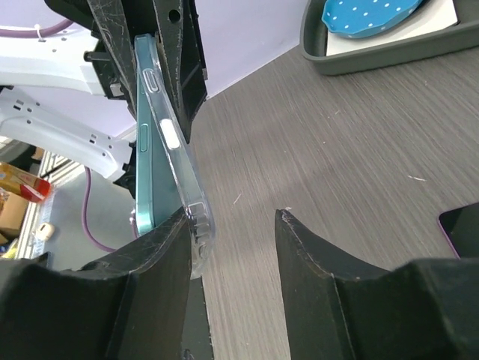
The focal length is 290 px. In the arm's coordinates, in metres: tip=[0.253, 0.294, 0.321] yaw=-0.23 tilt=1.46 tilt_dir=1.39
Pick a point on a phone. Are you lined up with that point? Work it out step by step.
Phone: pixel (459, 223)
Spot straight below the gripper: (235, 215)
Gap right in the picture ≈ 0.159 m
Gap up in the picture ≈ 0.087 m (measured parallel to the ground, though from here the point appears below the landing spot)
Picture right, in the arm's axes = (cos(yaw), sin(yaw)) = (cos(-0.23), sin(-0.23)) = (0.974, -0.228)
Picture up, in the arm's axes = (-sin(yaw), cos(yaw)) = (0.228, 0.974)
Move = gap right × picture right + gap up × picture up = 0.159 × (0.974, -0.228) + 0.087 × (0.228, 0.974) = (0.175, 0.048) m
Goal = tip + move = (0.253, 0.294) + (0.175, 0.048) = (0.428, 0.342) m
Distance to move = √(0.175² + 0.048²) = 0.181 m
Lined up (within 0.02 m)? 0.181 ≥ 0.02, so no
